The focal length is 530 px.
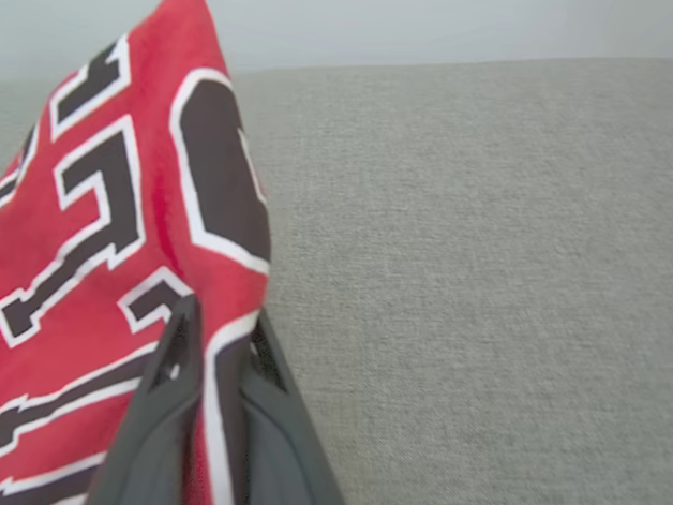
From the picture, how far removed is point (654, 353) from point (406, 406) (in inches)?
3.76

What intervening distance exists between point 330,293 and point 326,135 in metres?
0.108

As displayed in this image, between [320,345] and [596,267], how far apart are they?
12.1 centimetres

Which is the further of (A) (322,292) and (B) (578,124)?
(B) (578,124)

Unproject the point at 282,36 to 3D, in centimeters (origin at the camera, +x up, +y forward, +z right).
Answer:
(24.3, 58.7, -6.0)

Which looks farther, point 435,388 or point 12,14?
point 12,14

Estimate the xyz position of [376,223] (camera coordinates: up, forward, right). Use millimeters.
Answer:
(13, 251, 17)

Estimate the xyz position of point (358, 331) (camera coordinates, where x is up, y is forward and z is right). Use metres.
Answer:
(-0.031, 0.213, 0.008)

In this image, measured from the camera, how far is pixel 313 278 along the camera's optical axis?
0.748ft

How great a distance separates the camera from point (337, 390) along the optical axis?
0.646 feet

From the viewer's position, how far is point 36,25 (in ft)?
1.789

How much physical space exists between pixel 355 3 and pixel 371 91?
294 millimetres

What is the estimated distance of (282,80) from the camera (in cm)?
33.3

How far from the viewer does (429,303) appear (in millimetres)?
225

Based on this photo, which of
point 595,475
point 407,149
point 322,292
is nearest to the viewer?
point 595,475

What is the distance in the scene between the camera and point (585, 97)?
12.77 inches

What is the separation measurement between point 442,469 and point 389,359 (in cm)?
4.1

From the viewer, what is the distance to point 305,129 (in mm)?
298

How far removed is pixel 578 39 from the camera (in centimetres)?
61.8

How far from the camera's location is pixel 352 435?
18.7cm

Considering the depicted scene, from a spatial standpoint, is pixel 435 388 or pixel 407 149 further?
pixel 407 149

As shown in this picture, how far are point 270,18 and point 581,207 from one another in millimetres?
424

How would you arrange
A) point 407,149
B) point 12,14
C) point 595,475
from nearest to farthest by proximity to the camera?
point 595,475 → point 407,149 → point 12,14
